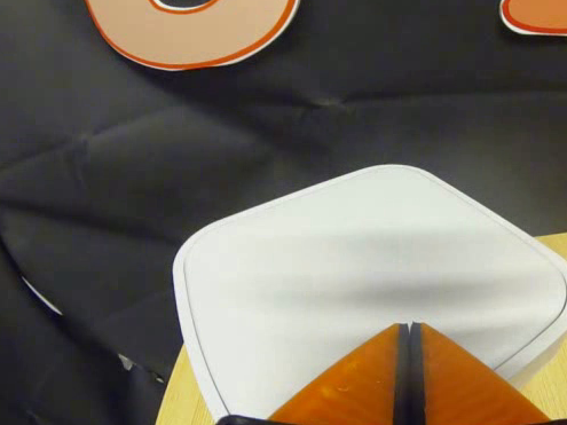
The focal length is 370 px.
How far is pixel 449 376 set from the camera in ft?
0.33

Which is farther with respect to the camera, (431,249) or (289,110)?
(289,110)

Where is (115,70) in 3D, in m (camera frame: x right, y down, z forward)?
(-0.216, -0.177, 0.378)

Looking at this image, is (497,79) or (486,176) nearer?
(497,79)

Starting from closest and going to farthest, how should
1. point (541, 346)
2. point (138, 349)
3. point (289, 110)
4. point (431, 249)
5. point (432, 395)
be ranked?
point (432, 395) → point (541, 346) → point (431, 249) → point (289, 110) → point (138, 349)

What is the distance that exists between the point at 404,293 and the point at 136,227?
435mm

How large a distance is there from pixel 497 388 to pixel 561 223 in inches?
18.78

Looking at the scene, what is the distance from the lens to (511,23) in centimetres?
24.6

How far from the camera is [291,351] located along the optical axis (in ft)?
0.65

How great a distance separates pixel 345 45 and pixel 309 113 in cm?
9.3

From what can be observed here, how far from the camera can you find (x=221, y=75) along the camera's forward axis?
36.3 centimetres

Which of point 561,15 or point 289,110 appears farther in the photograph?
point 289,110

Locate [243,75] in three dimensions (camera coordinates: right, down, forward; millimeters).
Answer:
(-49, -157, 356)

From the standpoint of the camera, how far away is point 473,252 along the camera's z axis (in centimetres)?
21.4

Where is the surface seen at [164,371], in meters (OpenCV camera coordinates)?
(-0.316, 0.424, 0.776)

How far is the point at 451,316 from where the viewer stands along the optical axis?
0.18 metres

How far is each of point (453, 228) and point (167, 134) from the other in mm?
345

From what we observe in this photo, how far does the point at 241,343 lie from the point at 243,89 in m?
0.28

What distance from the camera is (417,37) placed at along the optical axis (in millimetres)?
284

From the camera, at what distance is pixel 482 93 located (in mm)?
308

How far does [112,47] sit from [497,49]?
0.42 m

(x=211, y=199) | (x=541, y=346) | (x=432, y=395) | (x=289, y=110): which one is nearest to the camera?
(x=432, y=395)

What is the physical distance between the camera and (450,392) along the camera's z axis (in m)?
0.09
